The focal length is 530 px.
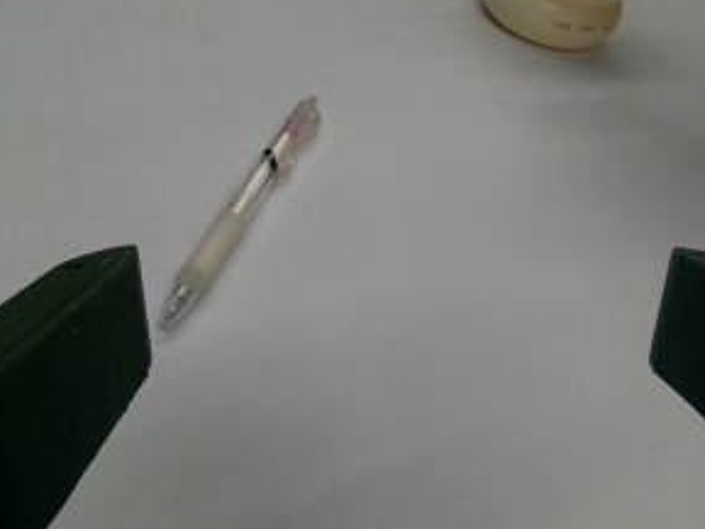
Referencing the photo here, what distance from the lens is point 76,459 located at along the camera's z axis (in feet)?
0.235

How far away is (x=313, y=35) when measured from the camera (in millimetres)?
326

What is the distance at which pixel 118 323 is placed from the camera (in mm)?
82

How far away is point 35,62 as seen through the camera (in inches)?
10.38

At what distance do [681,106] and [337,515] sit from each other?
0.354 meters

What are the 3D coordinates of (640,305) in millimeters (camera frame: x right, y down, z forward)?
(129, 19, 232)

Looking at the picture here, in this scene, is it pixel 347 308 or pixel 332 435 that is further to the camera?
pixel 347 308

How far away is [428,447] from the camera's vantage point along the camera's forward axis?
0.575 feet

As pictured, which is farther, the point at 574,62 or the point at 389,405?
the point at 574,62

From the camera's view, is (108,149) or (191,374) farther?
(108,149)

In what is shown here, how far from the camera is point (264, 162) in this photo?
23.5 cm

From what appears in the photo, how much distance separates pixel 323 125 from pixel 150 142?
0.084m

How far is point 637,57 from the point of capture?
0.388 meters

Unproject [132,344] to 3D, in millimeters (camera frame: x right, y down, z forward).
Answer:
(-35, 13, 85)

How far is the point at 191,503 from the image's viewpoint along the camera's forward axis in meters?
0.153

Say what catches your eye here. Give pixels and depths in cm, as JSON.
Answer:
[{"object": "pen", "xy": [240, 213], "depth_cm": 21.7}]

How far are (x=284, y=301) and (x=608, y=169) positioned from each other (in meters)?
0.204

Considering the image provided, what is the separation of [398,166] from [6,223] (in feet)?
0.551
